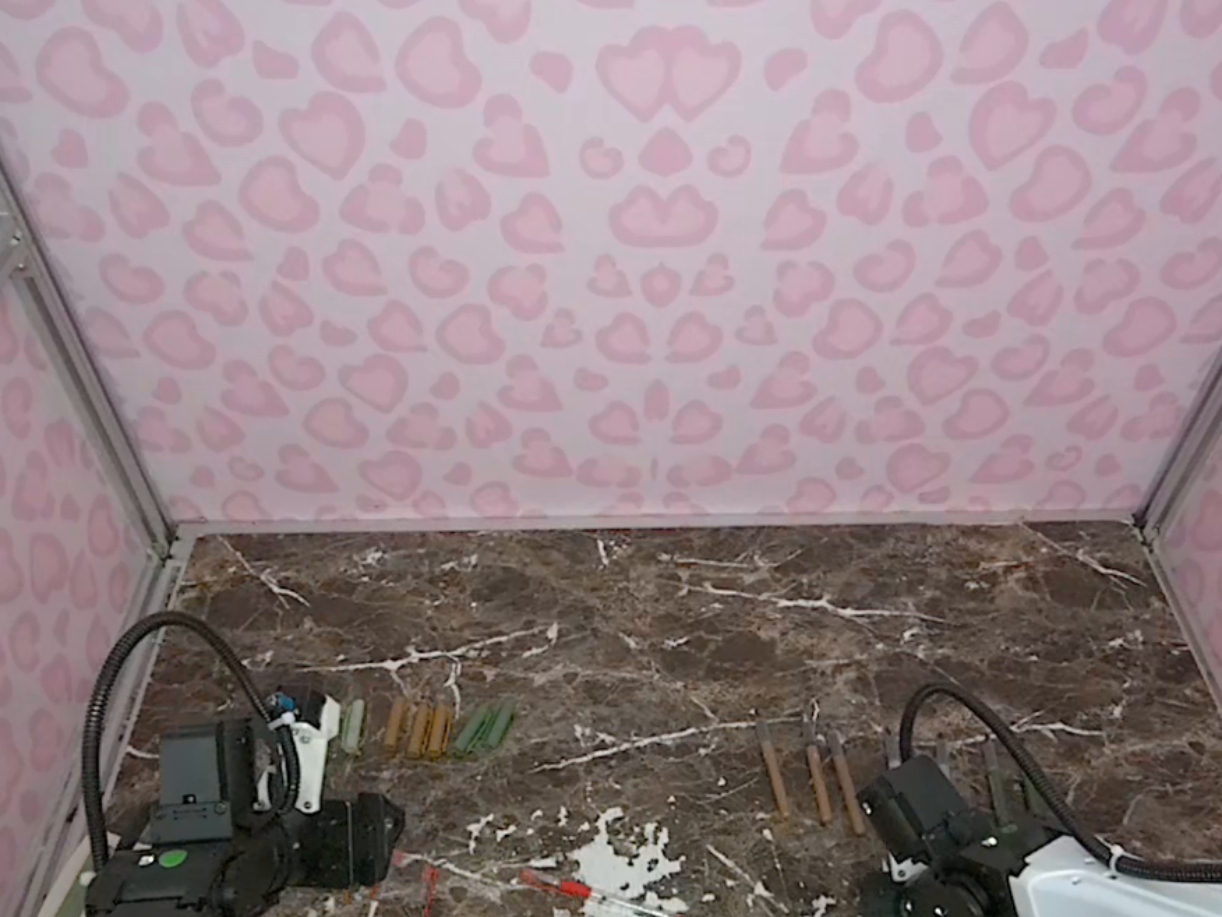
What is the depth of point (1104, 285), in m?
1.04
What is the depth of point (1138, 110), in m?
0.91
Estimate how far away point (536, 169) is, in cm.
94.9
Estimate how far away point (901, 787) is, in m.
0.73
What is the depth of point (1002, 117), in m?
0.92
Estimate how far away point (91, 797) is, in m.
0.63
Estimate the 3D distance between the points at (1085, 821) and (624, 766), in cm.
44.0
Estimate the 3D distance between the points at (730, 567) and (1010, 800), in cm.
38.7
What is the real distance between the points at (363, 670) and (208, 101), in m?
0.55
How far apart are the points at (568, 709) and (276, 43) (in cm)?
65.0
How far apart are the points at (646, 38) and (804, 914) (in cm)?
76.0
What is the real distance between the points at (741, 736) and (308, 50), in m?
0.73
